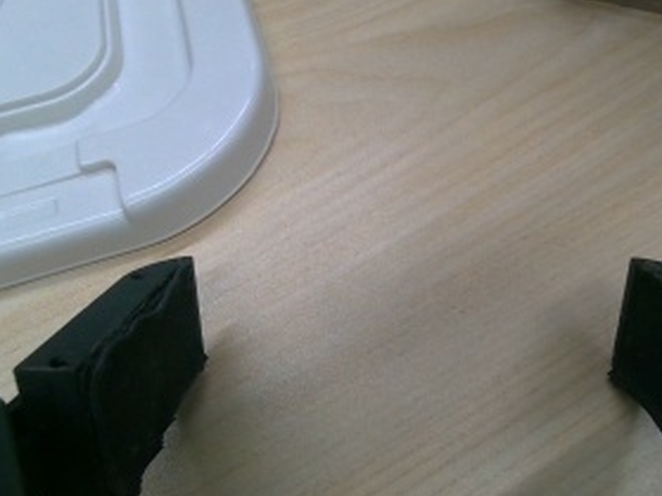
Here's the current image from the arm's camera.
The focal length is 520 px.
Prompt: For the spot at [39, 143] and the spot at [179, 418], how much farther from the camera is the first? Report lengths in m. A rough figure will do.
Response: 0.03 m.

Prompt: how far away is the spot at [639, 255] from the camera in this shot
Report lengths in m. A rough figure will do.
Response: 0.11 m.

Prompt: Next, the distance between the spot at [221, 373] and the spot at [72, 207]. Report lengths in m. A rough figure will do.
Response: 0.05 m.

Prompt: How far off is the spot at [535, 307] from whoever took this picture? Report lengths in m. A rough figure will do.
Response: 0.11 m.

